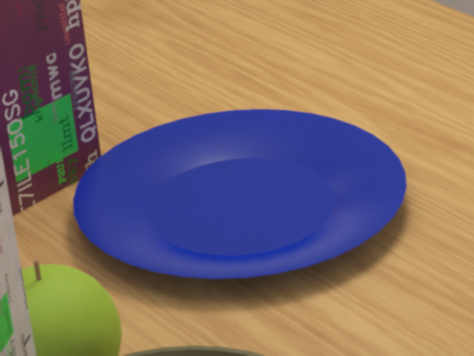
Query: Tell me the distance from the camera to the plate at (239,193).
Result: about 92 cm
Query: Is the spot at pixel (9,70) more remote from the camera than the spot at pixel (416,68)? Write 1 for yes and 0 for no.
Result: 0
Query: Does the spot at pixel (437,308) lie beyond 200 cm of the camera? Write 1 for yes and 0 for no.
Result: 0
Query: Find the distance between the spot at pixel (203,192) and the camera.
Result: about 93 cm
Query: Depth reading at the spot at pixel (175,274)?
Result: about 83 cm
